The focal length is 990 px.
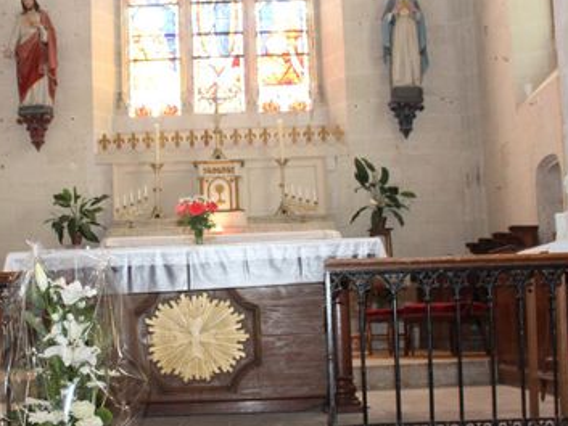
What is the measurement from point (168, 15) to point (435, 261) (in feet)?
32.5

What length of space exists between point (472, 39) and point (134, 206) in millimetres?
4813

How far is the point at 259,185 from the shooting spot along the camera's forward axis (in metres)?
12.6

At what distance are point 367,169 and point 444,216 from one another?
1.16 metres

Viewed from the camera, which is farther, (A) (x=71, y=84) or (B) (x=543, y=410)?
(A) (x=71, y=84)

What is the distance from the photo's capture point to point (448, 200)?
12.7 metres

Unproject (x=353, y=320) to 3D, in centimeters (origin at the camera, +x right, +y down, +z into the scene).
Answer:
(67, 105, 971)

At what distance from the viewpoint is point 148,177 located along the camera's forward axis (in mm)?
12546

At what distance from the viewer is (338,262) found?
14.0ft

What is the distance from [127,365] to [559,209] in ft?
22.5

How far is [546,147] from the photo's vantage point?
33.0ft

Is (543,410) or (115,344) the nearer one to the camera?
(115,344)

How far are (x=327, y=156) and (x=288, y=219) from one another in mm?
1051

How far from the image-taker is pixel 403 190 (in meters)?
12.6

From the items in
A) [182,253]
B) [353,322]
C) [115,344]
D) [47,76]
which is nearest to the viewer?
[115,344]

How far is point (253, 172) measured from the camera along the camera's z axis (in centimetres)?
1266

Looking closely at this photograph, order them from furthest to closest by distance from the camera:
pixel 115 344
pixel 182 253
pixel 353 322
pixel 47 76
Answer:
pixel 47 76 → pixel 353 322 → pixel 182 253 → pixel 115 344

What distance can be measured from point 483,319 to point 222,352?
3.60 meters

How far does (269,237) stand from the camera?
808 centimetres

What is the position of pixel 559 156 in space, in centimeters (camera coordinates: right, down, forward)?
(264, -54, 974)

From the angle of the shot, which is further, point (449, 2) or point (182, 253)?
point (449, 2)

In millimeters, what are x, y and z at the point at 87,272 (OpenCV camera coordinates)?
(-920, 279, 4583)

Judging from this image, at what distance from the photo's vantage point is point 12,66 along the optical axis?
12.6 meters
